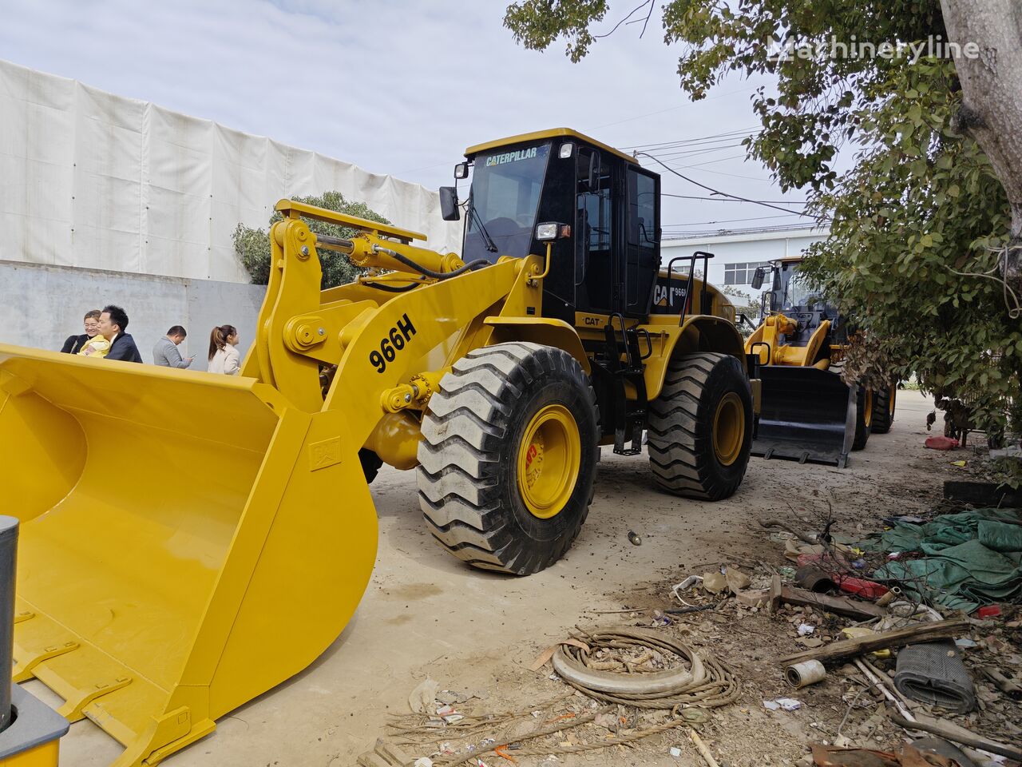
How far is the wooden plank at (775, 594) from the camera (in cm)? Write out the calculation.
Edges: (776, 574), (774, 613)
Real size ≈ 22.3 cm
Size in the image = √((776 − 774)² + (613 − 574)²) = 39 px
Focal length ≈ 670 px
Depth = focal length × real size ÷ size in the image = 670 × 22.3 ÷ 39 = 383.1 cm
